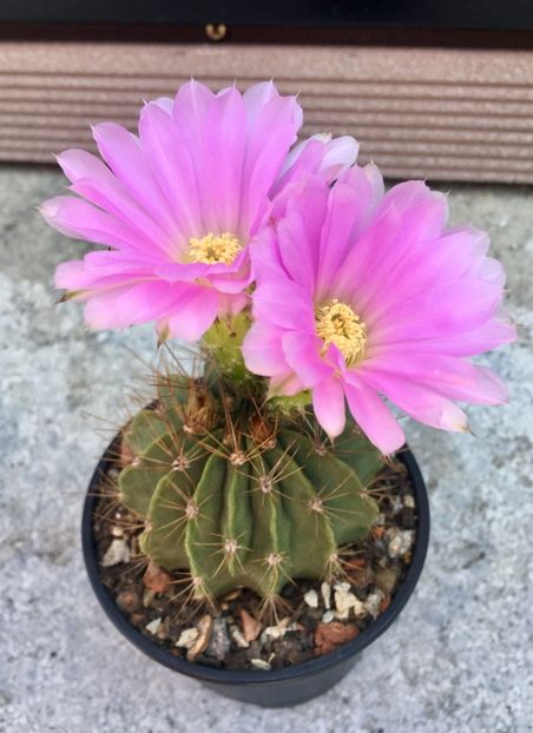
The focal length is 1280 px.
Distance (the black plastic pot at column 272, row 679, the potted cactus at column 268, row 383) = 99 mm
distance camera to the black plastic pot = 398 mm
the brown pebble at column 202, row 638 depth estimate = 408 mm
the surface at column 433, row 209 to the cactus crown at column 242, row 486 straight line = 103 mm
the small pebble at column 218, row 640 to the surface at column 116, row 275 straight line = 148 mm
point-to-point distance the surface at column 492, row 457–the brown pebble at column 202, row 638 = 179 mm
